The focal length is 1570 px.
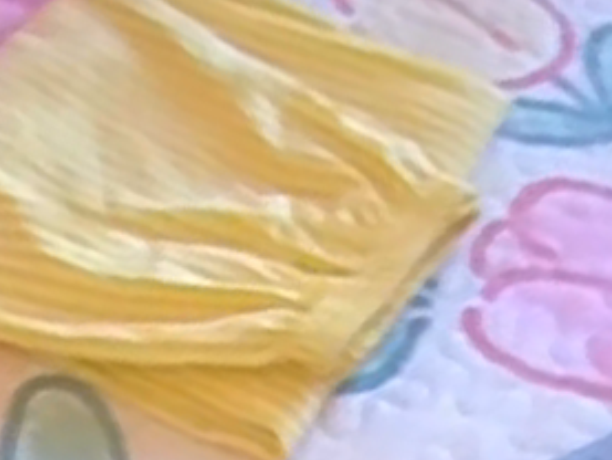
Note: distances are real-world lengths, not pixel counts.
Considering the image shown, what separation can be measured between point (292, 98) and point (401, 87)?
61 mm

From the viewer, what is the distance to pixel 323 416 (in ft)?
2.222

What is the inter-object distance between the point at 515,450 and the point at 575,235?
138 millimetres

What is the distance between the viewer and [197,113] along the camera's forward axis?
78.2 centimetres

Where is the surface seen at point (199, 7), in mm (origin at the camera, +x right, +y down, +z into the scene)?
(-56, -118, 833)

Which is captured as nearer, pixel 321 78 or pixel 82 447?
pixel 82 447

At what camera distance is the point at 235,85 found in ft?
2.601

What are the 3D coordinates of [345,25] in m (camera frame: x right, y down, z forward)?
(0.021, -0.112, 0.865)

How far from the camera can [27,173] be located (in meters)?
0.745

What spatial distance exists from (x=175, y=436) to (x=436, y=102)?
0.798 feet

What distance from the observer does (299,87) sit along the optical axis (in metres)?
0.785

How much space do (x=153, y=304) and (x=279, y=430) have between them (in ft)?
0.250

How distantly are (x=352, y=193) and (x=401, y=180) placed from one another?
0.084ft

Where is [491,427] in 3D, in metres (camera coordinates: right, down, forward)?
(0.080, 0.086, 0.683)

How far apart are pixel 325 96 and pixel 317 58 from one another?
0.129 feet

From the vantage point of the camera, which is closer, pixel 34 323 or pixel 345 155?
pixel 34 323

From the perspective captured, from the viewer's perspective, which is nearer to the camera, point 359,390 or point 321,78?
point 359,390

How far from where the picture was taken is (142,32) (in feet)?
2.671

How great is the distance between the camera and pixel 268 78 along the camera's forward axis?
79.5 centimetres

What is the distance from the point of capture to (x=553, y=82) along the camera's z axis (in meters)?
0.849

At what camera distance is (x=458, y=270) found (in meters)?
0.751
